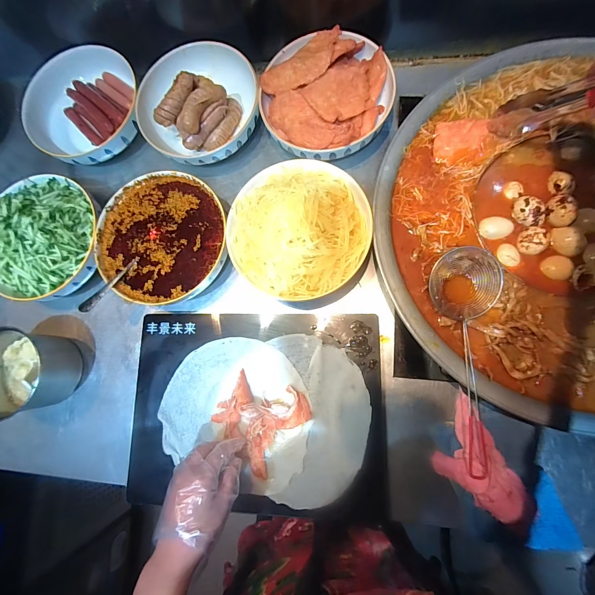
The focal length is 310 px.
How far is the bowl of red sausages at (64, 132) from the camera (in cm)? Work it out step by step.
Endpoints: (85, 45), (85, 165)
Actual size ≈ 23.6 cm
Size in the image = 165 - 45 = 120 px
Distance = focal length × actual size / size in the image = 310 × 23.6 / 120 = 61.0 cm
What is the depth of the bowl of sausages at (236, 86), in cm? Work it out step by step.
Endpoints: (134, 107), (259, 108)
Actual size ≈ 22.6 cm
Size in the image = √((259 - 134)² + (108 - 107)²) = 125 px
Distance = focal length × actual size / size in the image = 310 × 22.6 / 125 = 56.0 cm
